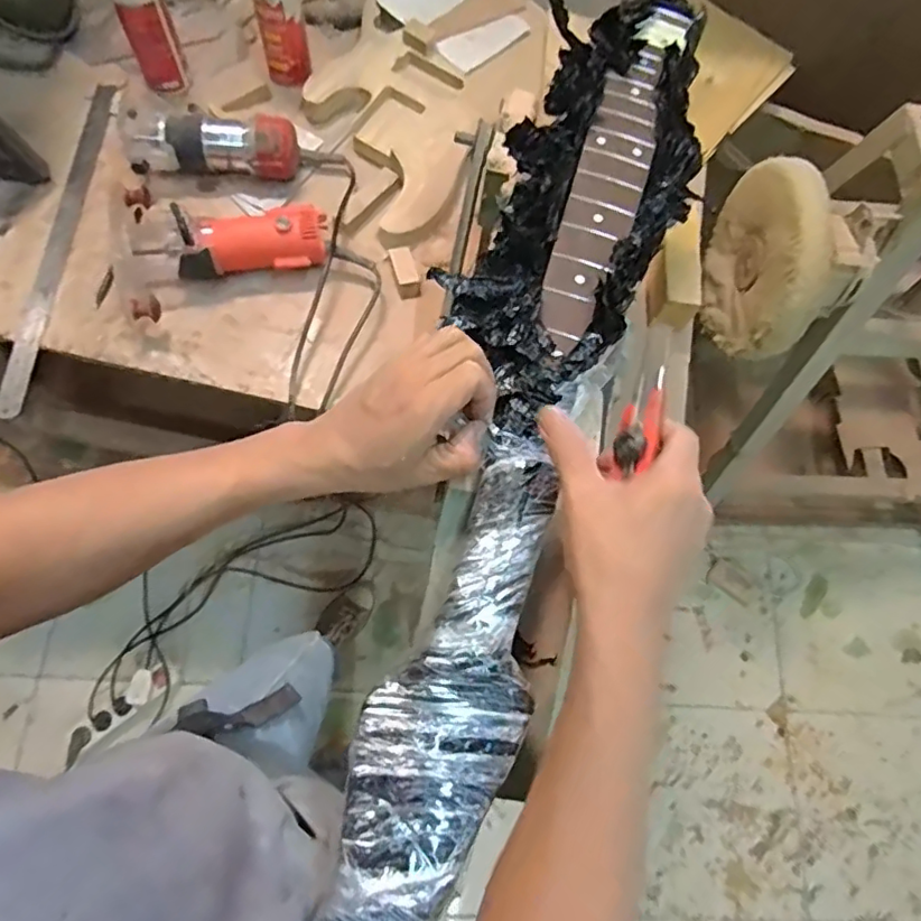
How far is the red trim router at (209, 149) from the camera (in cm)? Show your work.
Edge pixels: (120, 134), (300, 148)
True size: about 24.7 cm
Size in the image = sqrt((300 - 120)^2 + (148 - 134)^2) = 181 px
Focal length: about 630 px
Distance from the camera = focal length * true size / size in the image = 630 * 24.7 / 181 = 86.0 cm
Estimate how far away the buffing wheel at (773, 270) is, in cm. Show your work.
Edge pixels: (800, 157), (739, 358)
True size: about 30.0 cm
Size in the image = sqrt((800 - 739)^2 + (358 - 157)^2) = 210 px
Distance from the camera = focal length * true size / size in the image = 630 * 30.0 / 210 = 90.0 cm
